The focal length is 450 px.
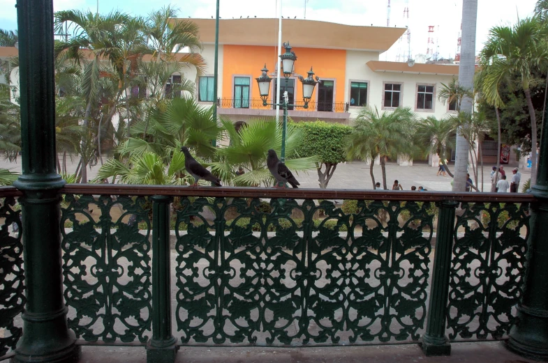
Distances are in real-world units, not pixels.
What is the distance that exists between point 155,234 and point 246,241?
23.1 inches

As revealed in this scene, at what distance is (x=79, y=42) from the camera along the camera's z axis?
1214 cm

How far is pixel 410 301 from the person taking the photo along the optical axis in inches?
123

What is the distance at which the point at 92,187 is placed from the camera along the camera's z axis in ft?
9.37

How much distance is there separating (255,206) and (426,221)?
3.81 feet

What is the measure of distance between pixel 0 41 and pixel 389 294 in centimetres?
3297

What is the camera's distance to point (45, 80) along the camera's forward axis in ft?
8.63

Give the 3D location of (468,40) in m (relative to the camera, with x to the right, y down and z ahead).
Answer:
(4.65, -3.40, 10.79)

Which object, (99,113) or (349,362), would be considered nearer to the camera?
(349,362)

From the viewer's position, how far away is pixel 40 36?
8.54ft

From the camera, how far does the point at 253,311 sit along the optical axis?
14.6 feet

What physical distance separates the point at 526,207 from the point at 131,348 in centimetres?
292

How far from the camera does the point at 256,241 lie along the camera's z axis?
9.82 feet

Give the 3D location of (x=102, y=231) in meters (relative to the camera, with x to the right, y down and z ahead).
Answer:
(-1.10, 0.32, 2.88)

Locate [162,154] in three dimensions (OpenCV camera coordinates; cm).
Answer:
(-224, -55, 903)

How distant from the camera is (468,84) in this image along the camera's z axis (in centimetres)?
1127

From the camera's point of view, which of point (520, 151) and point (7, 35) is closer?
point (520, 151)

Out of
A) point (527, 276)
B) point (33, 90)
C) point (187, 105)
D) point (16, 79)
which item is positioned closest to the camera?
point (33, 90)

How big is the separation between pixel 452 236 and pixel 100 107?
12058 mm

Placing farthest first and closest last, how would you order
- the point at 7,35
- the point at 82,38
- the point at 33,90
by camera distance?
the point at 7,35 > the point at 82,38 > the point at 33,90

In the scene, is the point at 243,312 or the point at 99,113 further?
the point at 99,113

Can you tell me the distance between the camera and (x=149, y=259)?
292 cm

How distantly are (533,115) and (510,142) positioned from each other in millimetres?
4236
